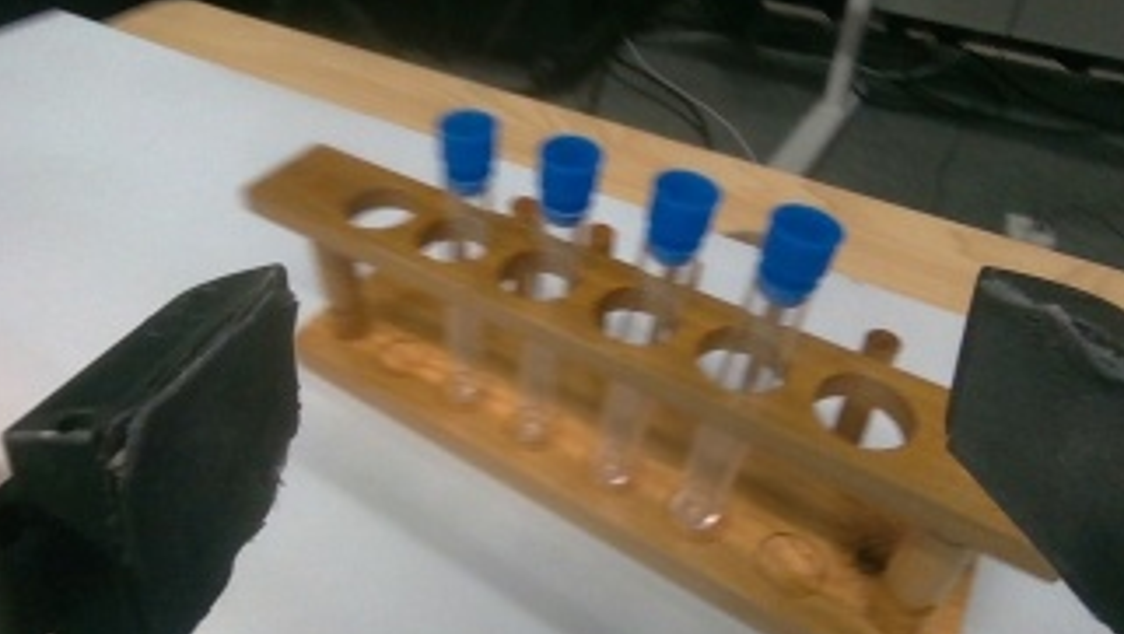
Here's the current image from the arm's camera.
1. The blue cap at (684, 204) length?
2.2 centimetres
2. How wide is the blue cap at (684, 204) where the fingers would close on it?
1.3 centimetres
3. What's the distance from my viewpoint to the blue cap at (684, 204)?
17.3 centimetres
